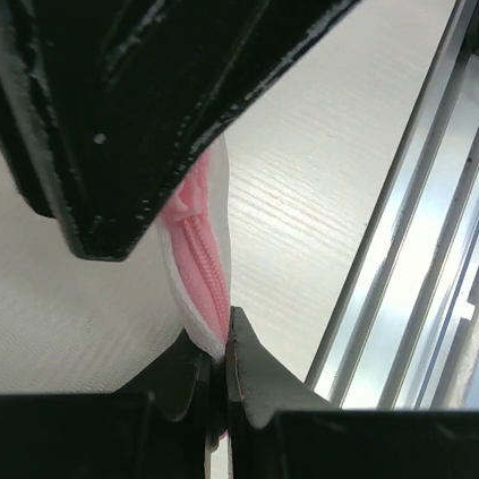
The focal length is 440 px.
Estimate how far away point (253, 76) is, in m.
0.06
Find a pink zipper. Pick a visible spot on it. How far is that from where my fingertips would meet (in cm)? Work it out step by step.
Where the fingertips would meet: at (219, 319), depth ≈ 14.9 cm
Pink zipper: at (194, 244), depth ≈ 10.4 cm
Ahead = object depth − fingertip depth = 10.4 − 14.9 = -4.5 cm
Right of the fingertips ≈ -0.6 cm
Down from the fingertips ≈ -2.3 cm
Straight-line distance = √(ahead² + right² + down²) = √((-4.5)² + (-0.6)² + (-2.3)²) = 5.1 cm
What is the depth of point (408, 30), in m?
0.27
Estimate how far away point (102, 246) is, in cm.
8.0
